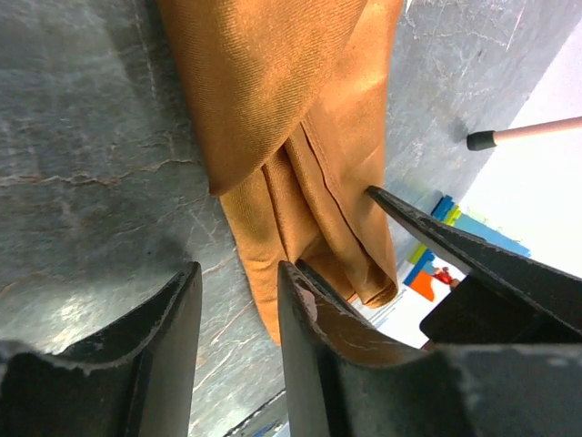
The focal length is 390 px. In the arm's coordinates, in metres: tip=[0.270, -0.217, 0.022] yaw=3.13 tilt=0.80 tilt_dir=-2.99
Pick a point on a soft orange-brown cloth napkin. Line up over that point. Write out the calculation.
Soft orange-brown cloth napkin: pixel (283, 59)
Going straight down, the gripper lands at: (211, 249)
Gap right in the picture ≈ 0.006 m
Gap up in the picture ≈ 0.081 m
Picture right, in the arm's axes = (cos(yaw), sin(yaw)) = (cos(3.13), sin(3.13)) = (-1.000, 0.012)
Picture up, in the arm's axes = (-sin(yaw), cos(yaw)) = (-0.012, -1.000)
Move = gap right * picture right + gap up * picture up = 0.006 * (-1.000, 0.012) + 0.081 * (-0.012, -1.000) = (-0.007, -0.081) m
Goal = tip + move = (0.270, -0.217) + (-0.007, -0.081) = (0.263, -0.298) m
Length of the move = sqrt((-0.007)^2 + (-0.081)^2) = 0.081 m
Lined up before the move (within 0.02 m)? 0.081 >= 0.02, so no
